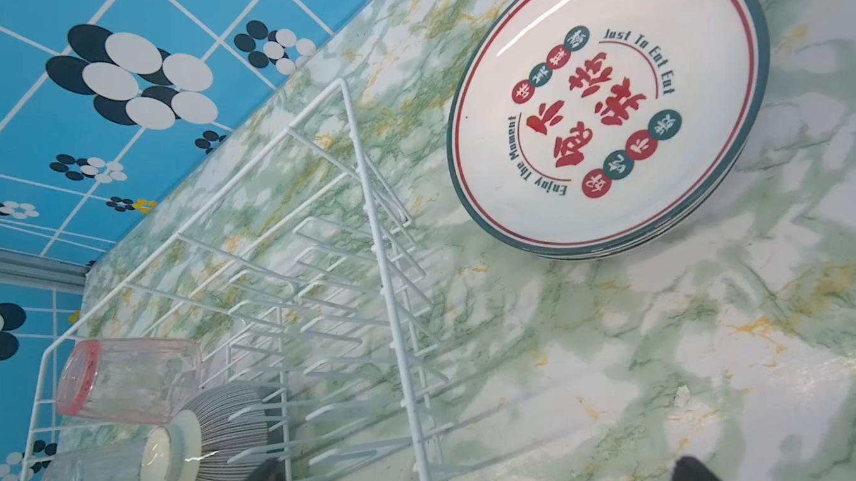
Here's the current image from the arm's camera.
### If the pink tumbler is the target, is a rightward correction in the camera view the wrong move?
yes

### Dragging the pink tumbler to the left in the image: toward the centre or away from the centre?
away from the centre

